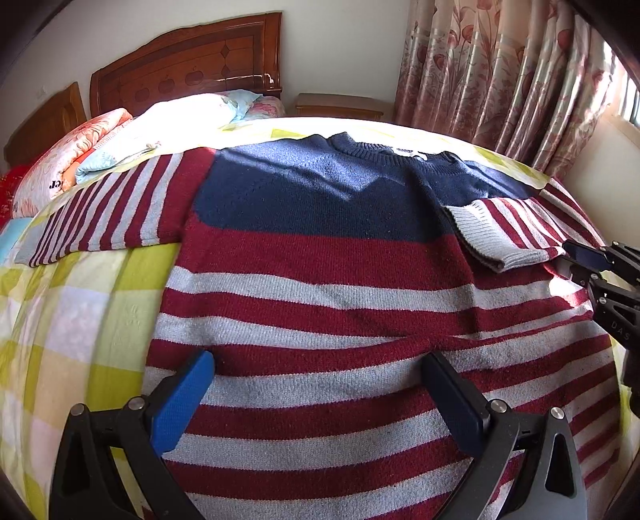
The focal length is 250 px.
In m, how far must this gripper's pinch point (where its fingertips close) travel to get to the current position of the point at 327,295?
0.026

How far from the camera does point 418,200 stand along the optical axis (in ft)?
0.623

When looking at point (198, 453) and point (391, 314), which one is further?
point (391, 314)

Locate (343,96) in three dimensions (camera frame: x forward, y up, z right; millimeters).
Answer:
(1215, 1122, 147)

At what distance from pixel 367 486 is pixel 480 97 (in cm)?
103.2

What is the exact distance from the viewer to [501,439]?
4.5 centimetres

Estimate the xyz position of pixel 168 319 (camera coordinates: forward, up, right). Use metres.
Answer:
(0.114, -0.022, -0.081)

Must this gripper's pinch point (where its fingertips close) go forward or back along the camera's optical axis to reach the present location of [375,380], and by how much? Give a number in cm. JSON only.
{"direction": "back", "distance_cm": 3.2}

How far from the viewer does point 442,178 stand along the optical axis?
0.733ft

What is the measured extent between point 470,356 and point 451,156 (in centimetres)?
26.2

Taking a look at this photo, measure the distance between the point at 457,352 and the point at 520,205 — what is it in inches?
8.44

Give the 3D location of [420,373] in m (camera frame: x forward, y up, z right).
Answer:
(0.102, -0.044, 0.047)

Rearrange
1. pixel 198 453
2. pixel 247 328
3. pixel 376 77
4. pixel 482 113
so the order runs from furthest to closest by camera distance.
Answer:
pixel 376 77, pixel 482 113, pixel 247 328, pixel 198 453

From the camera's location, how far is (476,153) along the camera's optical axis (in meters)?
0.306

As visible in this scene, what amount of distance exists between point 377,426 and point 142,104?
1915 millimetres

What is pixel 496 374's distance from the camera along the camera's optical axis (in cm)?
9.6

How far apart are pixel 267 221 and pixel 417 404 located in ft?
0.478

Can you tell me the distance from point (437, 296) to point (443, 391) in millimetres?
65

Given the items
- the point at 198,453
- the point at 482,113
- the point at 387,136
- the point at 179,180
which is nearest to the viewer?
the point at 198,453

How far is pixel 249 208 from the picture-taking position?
17.6cm

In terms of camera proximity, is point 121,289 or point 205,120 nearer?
point 121,289

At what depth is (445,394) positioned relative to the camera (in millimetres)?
80

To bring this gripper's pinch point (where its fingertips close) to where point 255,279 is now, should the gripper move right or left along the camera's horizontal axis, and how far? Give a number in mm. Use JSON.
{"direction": "left", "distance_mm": 36}

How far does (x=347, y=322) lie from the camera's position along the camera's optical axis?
4.80 inches

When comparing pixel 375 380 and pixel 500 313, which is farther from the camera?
pixel 500 313

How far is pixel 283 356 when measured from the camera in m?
0.105

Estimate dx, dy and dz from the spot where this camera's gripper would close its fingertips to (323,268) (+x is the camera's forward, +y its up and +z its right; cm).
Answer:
(1.4, 4.1, 0.2)
